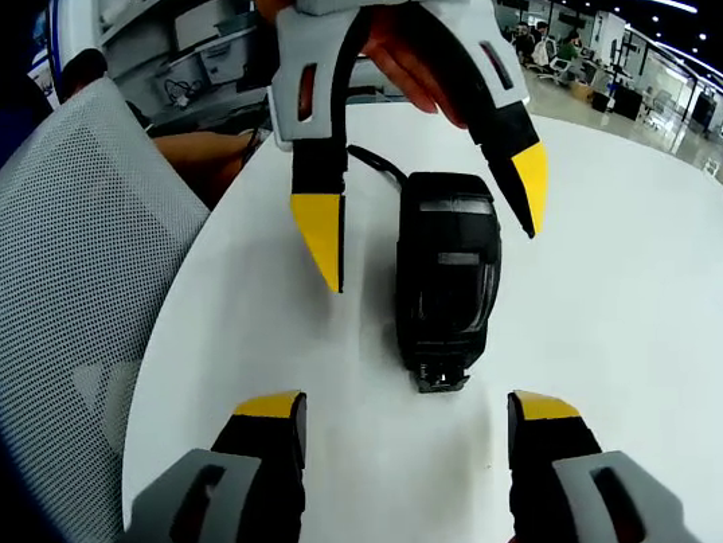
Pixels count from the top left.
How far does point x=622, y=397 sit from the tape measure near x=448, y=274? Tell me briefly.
6.1 inches
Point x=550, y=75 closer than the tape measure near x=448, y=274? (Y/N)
N
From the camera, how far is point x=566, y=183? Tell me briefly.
I'd estimate 9.8 inches.
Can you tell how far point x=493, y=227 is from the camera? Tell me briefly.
About 4.2 inches.
